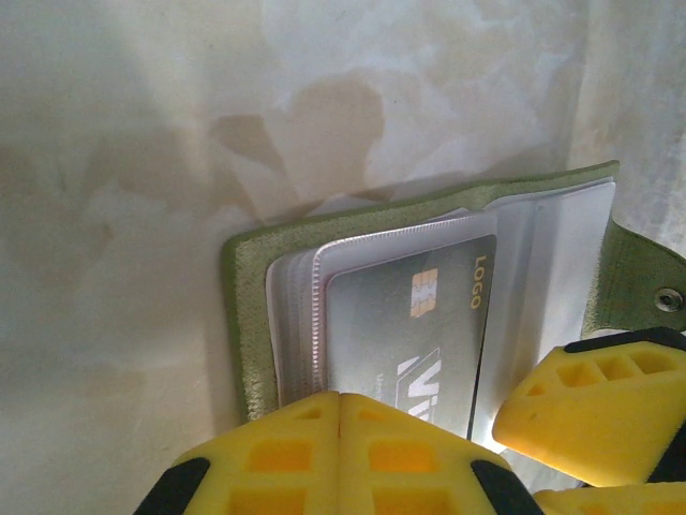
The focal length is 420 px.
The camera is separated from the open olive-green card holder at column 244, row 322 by 8.3 cm.
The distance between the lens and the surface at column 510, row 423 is 13.6 cm.
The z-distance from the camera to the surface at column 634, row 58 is 18.2 cm.
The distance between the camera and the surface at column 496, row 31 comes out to 11.2 cm.
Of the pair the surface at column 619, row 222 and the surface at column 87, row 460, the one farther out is the surface at column 619, row 222.
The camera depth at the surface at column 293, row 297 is 8.3 cm.
